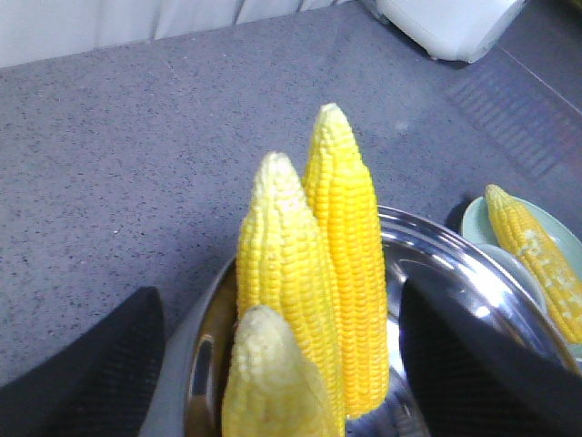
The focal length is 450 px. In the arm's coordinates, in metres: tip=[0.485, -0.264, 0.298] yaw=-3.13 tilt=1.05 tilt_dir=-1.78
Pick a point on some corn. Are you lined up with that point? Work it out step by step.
Corn: at (338, 184)
Spot straight below the gripper: (249, 348)
Gap right in the picture: about 0.046 m
Gap up in the picture: about 0.087 m
Picture right, in the arm's axes = (cos(yaw), sin(yaw)) = (cos(-3.13), sin(-3.13)) = (-1.000, -0.012)
Picture up, in the arm's axes = (-sin(yaw), cos(yaw)) = (0.012, -1.000)
Move = gap right * picture right + gap up * picture up = 0.046 * (-1.000, -0.012) + 0.087 * (0.012, -1.000) = (-0.045, -0.088) m
Target = tip + move = (0.485, -0.264) + (-0.045, -0.088) = (0.440, -0.352) m
Distance to move = sqrt((-0.045)^2 + (-0.088)^2) = 0.099 m
Lined up (within 0.02 m)? 0.099 >= 0.02, so no
